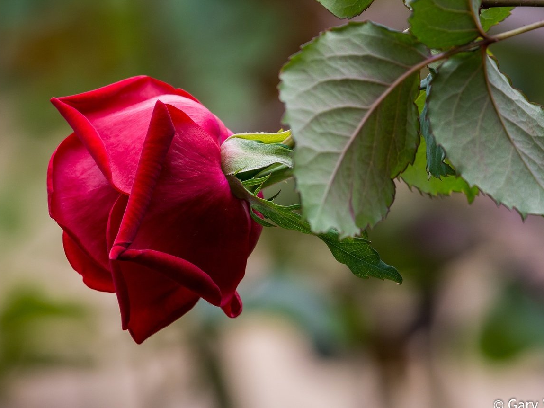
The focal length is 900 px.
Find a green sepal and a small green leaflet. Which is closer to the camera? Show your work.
Green sepal: at (253, 155), depth ~ 22.3 cm
Small green leaflet: at (352, 122), depth ~ 19.5 cm
Comparison: 19.5 < 22.3
Closer to the camera: small green leaflet
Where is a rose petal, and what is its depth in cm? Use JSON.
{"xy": [197, 210], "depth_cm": 21.9}
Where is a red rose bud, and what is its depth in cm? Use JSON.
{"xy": [149, 203], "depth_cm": 21.1}
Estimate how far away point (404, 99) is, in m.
0.200
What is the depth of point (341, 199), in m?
0.190
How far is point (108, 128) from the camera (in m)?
0.227
